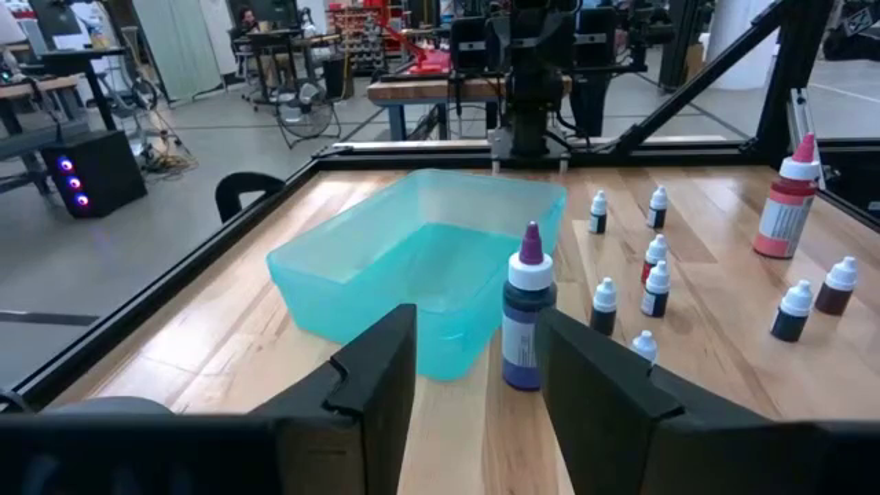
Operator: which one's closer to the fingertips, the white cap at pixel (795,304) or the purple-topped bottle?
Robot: The purple-topped bottle
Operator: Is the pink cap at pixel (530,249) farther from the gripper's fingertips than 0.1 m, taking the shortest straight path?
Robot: Yes
